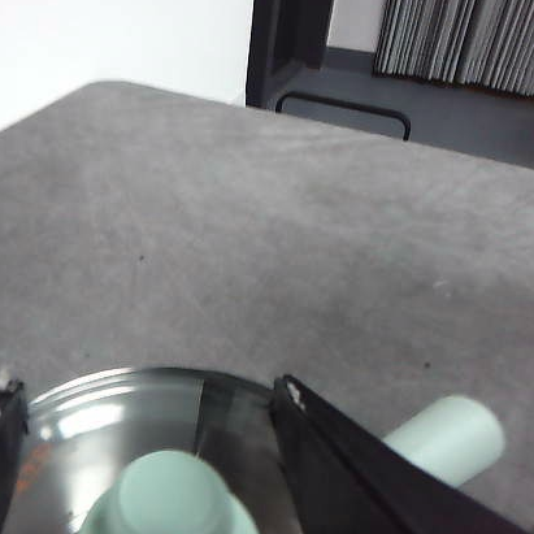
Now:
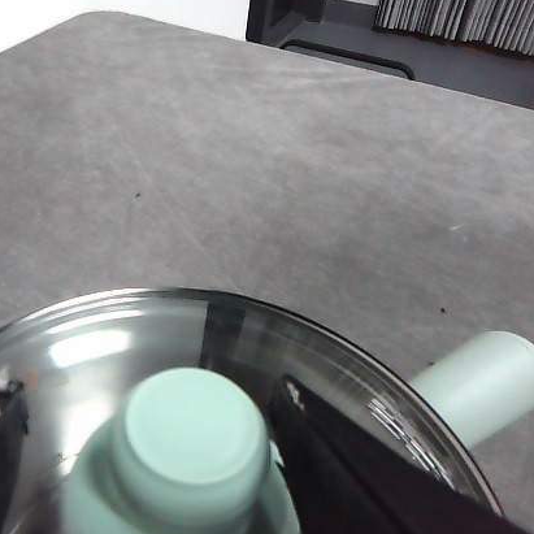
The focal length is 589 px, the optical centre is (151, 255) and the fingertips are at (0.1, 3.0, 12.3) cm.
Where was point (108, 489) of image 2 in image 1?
out of view
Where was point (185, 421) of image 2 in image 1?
[167, 498]
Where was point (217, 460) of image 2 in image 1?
[190, 528]
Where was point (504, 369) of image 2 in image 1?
[460, 432]
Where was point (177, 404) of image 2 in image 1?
[162, 483]
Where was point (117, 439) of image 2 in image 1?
[113, 510]
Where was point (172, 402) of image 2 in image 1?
[155, 481]
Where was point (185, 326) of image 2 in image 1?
[181, 400]
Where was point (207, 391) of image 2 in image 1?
[183, 473]
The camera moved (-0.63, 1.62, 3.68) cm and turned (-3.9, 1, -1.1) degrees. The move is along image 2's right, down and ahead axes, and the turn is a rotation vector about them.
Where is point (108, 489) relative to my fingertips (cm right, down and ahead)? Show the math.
Same point in image 1: out of view, so can't triangulate
Estimated depth ≈ 11.4 cm
Right of the camera = (x − centre x) × depth / focal length = (108 − 151) × 11.4 / 589 = -0.8 cm
Down from the camera = (y − centre y) × depth / focal length = (489 − 255) × 11.4 / 589 = 4.5 cm
From the fingertips = (right, down, depth) − fingertips = (-0.8, 4.5, 11.4) − (0.1, 3.0, 12.3) = (-0.9, 1.5, -0.9) cm
Between the fingers? maybe
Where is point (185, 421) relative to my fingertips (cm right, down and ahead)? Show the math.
Same point in image 1: (167, 498)
Lens distortion: small
With the camera's turn undone = (167, 498) rotated by (3.9, -1, 1.1) degrees = (152, 452)
Parallax in x = 152 − 185 = -33 px
Pixels from centre = 152 − 151 = 1 px
Depth = (focal length × move right − pixels from centre × move ahead) / parallax = (589 × (-0.63) − 1 × 3.68) / (-33) = (-371.07 − 3.68) / (-33) = -374.75 / (-33) = 11.4 cm
Right of the camera = (x − centre x) × depth / focal length = (185 − 151) × 11.4 / 589 = 0.7 cm
Down from the camera = (y − centre y) × depth / focal length = (421 − 255) × 11.4 / 589 = 3.2 cm
From the fingertips = (right, down, depth) − fingertips = (0.7, 3.2, 11.4) − (0.1, 3.0, 12.3) = (0.6, 0.2, -0.9) cm
Between the fingers? yes
